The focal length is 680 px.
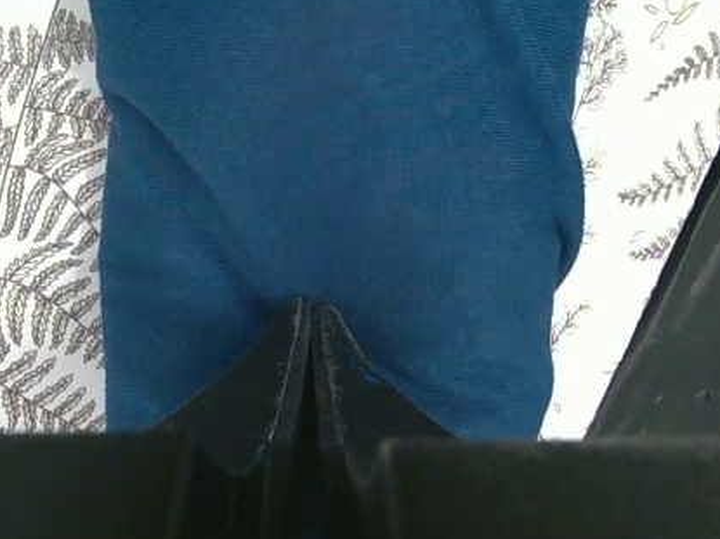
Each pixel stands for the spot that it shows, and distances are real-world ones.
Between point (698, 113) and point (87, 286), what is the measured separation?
0.179 meters

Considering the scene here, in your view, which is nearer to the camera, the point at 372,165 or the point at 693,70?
the point at 372,165

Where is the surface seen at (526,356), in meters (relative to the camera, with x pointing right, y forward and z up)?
(0.035, 0.147, -0.018)

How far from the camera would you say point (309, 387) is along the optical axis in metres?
0.103

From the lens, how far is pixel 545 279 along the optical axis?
0.473 ft

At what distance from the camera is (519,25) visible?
0.124 meters

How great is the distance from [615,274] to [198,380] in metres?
0.134

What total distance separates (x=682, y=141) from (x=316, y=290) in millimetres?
133

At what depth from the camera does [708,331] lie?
23.7cm

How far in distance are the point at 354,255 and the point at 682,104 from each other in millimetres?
126

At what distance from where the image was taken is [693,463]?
35 millimetres

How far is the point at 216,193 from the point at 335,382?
49 millimetres

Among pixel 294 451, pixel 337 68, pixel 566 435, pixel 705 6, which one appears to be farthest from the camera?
pixel 566 435

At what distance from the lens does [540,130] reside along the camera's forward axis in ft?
0.431

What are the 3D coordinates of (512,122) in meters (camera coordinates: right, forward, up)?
(0.029, 0.129, 0.028)

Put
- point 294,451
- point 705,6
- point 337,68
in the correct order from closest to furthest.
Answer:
1. point 294,451
2. point 337,68
3. point 705,6

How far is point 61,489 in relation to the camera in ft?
0.104

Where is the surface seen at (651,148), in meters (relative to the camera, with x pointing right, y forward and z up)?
(0.085, 0.203, 0.036)

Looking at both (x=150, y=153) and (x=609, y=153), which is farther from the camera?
(x=609, y=153)

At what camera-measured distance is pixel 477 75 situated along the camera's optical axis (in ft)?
0.410

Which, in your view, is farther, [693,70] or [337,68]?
[693,70]

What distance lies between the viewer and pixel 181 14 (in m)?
0.117

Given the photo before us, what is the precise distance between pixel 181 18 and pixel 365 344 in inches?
2.82
